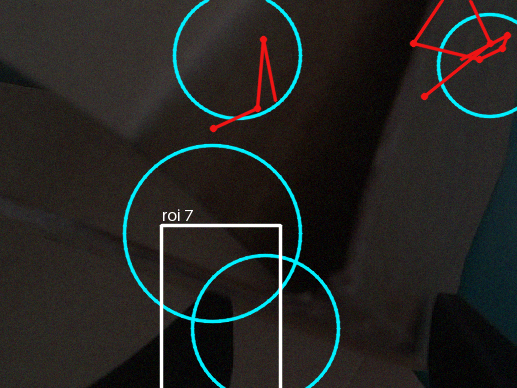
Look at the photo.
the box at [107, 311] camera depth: 0.31 m
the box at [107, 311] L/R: left
